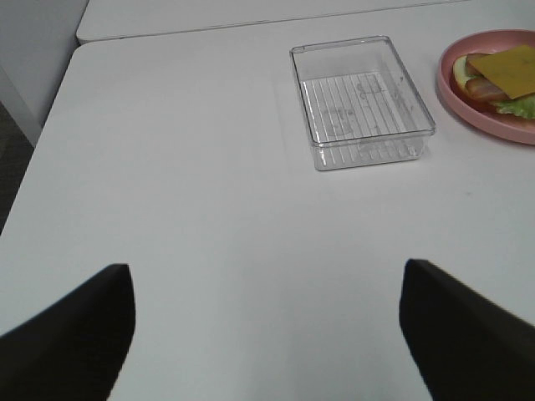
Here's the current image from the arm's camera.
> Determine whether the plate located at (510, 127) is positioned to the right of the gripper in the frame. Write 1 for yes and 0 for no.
1
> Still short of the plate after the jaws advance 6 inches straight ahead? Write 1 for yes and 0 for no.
1
